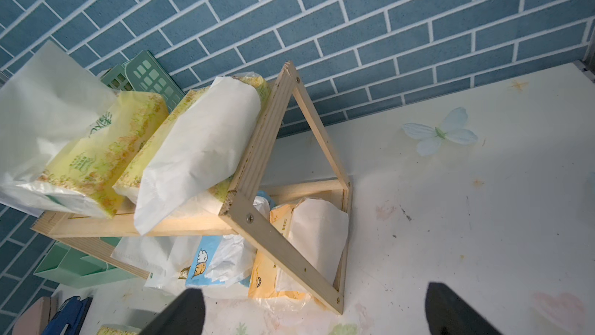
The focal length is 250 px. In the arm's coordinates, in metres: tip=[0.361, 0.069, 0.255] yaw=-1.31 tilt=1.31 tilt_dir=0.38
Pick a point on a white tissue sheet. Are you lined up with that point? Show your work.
White tissue sheet: at (197, 157)
Spot straight below the gripper: below the image
Gap right in the image ≈ -0.075 m
Gap up in the image ≈ 0.084 m
Image right, in the arm's axes = (cos(yaw), sin(yaw)) = (cos(-1.31), sin(-1.31)) = (0.258, -0.966)
Image up, in the arm's axes = (-sin(yaw), cos(yaw)) = (0.966, 0.258)
Move = gap right × image right + gap up × image up = -0.075 × (0.258, -0.966) + 0.084 × (0.966, 0.258) = (0.062, 0.094) m
Target = tip + move = (0.361, 0.069) + (0.062, 0.094) = (0.423, 0.163) m
Length of the move = √(0.062² + 0.094²) = 0.113 m
Lined up (within 0.02 m)? 0.113 ≥ 0.02, so no
